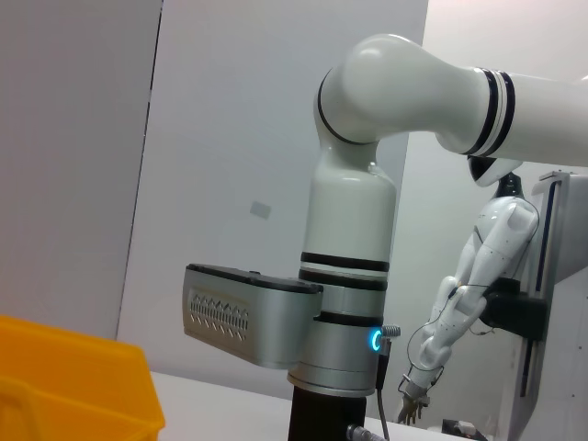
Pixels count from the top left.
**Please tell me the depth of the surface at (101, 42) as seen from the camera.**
73.1 cm

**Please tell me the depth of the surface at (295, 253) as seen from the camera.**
83.8 cm

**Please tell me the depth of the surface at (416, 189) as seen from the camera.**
259.4 cm

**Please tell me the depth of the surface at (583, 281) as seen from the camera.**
184.4 cm

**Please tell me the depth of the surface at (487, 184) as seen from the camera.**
200.3 cm

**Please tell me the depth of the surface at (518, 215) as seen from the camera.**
180.9 cm

